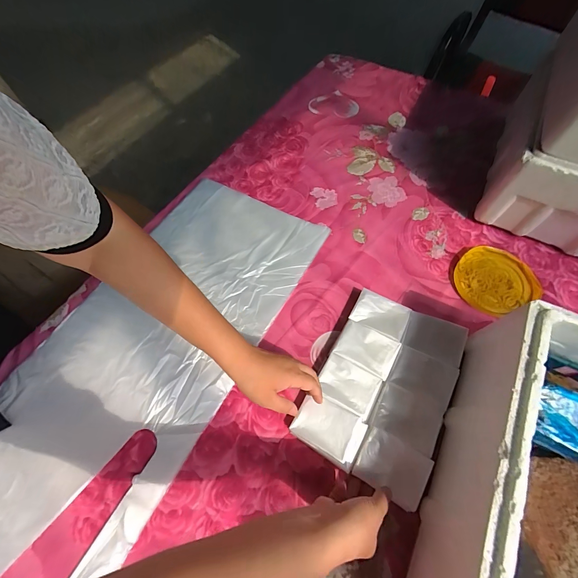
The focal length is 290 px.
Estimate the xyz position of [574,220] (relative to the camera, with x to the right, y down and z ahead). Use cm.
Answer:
(46.2, -11.0, 46.9)

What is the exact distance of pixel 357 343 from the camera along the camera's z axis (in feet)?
1.471

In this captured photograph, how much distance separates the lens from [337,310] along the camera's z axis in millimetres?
500

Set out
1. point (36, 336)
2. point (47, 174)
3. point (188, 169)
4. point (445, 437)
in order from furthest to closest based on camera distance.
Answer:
point (188, 169)
point (36, 336)
point (445, 437)
point (47, 174)

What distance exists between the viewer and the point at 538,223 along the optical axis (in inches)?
19.68

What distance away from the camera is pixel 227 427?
42.0cm

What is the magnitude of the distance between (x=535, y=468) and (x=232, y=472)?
0.363 meters

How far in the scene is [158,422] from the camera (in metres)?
0.421

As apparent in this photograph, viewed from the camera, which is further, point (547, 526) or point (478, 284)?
point (478, 284)

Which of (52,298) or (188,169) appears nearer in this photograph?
(52,298)

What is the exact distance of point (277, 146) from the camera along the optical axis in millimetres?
676

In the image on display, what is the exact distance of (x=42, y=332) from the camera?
0.484 meters

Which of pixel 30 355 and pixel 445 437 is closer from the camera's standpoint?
pixel 445 437

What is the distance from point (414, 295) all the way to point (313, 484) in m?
0.337

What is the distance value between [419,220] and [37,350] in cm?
71.2

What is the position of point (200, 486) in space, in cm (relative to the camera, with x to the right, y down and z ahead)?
(-11.8, 26.5, 38.9)

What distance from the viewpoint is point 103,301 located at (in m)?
0.514

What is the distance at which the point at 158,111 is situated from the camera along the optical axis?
1.387 metres

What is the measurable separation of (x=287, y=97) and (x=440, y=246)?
527 millimetres

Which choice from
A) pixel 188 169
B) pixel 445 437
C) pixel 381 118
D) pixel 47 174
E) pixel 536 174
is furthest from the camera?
pixel 188 169

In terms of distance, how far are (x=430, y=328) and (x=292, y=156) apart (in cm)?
47.1

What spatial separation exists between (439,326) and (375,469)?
22.6 cm

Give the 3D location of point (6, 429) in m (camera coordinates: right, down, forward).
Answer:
(-0.403, 0.201, 0.413)
